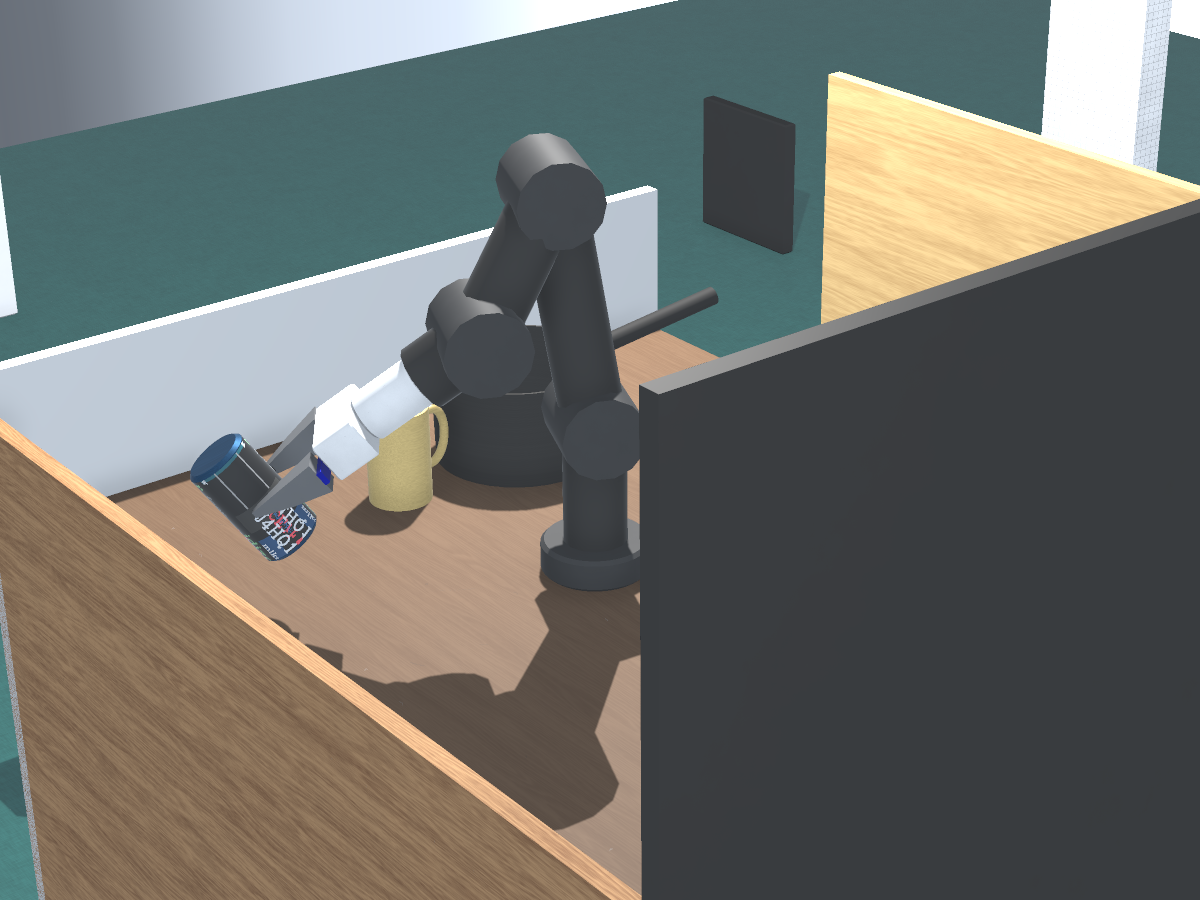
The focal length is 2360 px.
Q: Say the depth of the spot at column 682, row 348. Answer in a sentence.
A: The range from the camera to the spot at column 682, row 348 is 298 cm.
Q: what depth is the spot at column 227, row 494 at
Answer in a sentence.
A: The camera depth at the spot at column 227, row 494 is 229 cm.
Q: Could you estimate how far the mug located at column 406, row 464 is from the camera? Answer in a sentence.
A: The mug located at column 406, row 464 is at a depth of 256 cm.
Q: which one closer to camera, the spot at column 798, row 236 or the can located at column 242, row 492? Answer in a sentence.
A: Of the spot at column 798, row 236 and the can located at column 242, row 492, the one in front from the camera's view is the can located at column 242, row 492.
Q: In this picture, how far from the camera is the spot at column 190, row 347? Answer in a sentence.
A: The depth of the spot at column 190, row 347 is 263 cm.
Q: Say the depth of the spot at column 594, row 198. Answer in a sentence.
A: The spot at column 594, row 198 has a depth from the camera of 224 cm.
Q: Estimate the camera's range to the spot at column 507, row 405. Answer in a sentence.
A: Relative to the camera, the spot at column 507, row 405 sits at a depth of 259 cm.
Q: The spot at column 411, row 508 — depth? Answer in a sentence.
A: The distance between the lens and the spot at column 411, row 508 is 258 cm.
